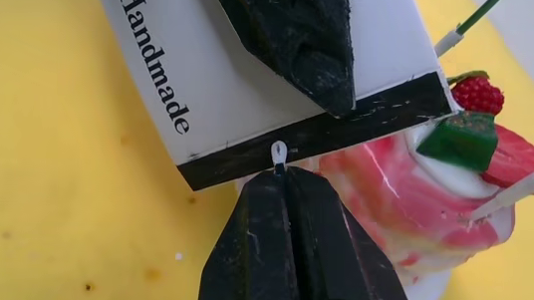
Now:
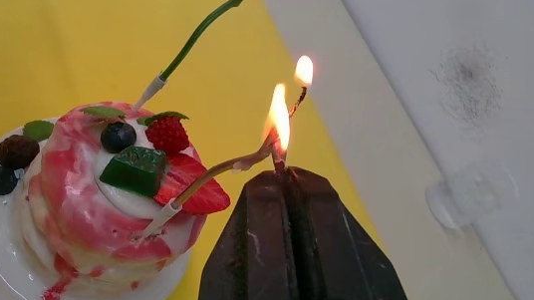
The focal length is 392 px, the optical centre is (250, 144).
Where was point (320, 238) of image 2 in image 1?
on the gripper
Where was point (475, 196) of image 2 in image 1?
out of view
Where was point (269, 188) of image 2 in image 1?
on the gripper
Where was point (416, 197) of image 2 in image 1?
out of view
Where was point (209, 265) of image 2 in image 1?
on the gripper
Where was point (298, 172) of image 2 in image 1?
on the gripper
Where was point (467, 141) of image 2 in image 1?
out of view
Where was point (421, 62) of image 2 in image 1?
out of view
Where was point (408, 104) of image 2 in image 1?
out of view
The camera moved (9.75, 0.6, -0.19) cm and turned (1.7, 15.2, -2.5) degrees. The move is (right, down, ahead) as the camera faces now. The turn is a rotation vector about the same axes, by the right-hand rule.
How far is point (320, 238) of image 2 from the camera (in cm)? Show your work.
Same point in image 1: it moves with the camera, so can't triangulate
Estimated depth: about 6.8 cm
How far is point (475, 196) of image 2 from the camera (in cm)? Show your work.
Same point in image 1: out of view, so can't triangulate
Estimated depth: about 54.0 cm
